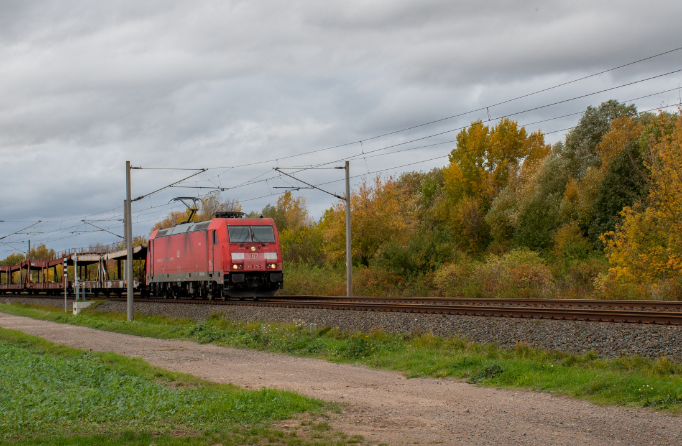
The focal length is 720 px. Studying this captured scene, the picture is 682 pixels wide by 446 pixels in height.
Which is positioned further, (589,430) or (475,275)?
(475,275)

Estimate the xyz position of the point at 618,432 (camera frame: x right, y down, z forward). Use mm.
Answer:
(3831, 2885, 10159)

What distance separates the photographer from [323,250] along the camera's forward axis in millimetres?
53247

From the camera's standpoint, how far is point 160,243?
44438 millimetres

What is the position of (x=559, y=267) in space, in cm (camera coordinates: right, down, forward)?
(1157, 236, 3854)

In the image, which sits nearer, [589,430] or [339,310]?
[589,430]

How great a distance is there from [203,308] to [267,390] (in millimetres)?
18846

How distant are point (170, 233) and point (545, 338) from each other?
1187 inches

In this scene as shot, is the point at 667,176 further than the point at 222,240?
No

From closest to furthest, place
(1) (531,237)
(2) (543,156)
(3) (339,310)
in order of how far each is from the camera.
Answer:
(3) (339,310)
(1) (531,237)
(2) (543,156)

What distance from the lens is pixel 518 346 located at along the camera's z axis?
16641mm

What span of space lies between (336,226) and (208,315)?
866 inches

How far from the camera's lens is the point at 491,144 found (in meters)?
68.4

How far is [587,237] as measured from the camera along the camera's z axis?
45.8m

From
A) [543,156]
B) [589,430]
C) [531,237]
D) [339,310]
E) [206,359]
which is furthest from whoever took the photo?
[543,156]

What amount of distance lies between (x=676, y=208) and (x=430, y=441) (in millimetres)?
20664

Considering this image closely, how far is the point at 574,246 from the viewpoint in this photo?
43.7m

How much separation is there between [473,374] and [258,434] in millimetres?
6406

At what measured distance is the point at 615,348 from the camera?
49.2 ft

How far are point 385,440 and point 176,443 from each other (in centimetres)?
278

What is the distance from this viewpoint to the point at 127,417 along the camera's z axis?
11.1m

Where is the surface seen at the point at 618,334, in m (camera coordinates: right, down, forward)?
(5.77, 2.31, 15.22)

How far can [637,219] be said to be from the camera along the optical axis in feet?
90.8
